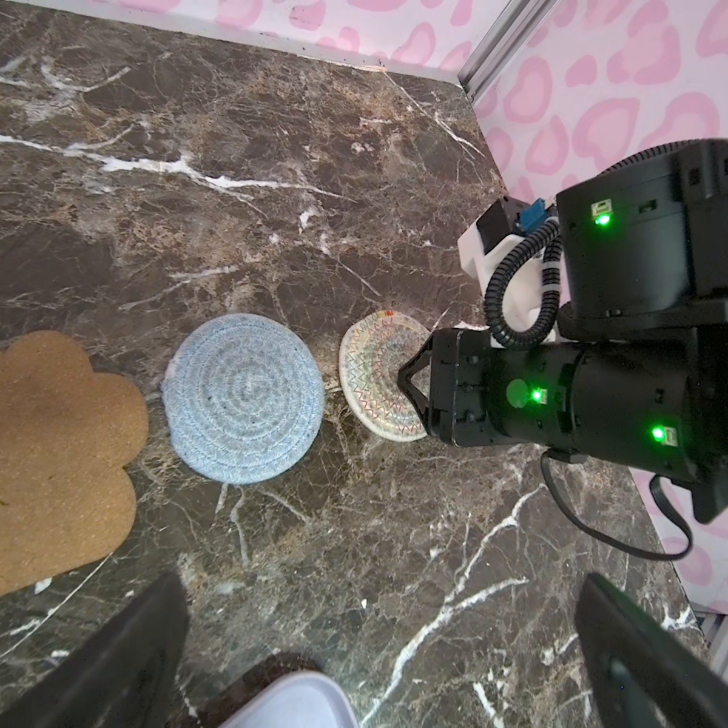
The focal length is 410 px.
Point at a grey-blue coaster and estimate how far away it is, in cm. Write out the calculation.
Location: (241, 383)
Edges: (227, 315), (260, 480)
Size in pixels = √((260 - 227)² + (480 - 315)²) = 168 px
Real size ≈ 10.6 cm
Distance from the camera = focal length · real size / size in pixels = 410 · 10.6 / 168 = 25.9 cm
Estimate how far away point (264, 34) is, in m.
0.40
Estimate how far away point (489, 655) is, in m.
0.31
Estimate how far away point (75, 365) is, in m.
0.23
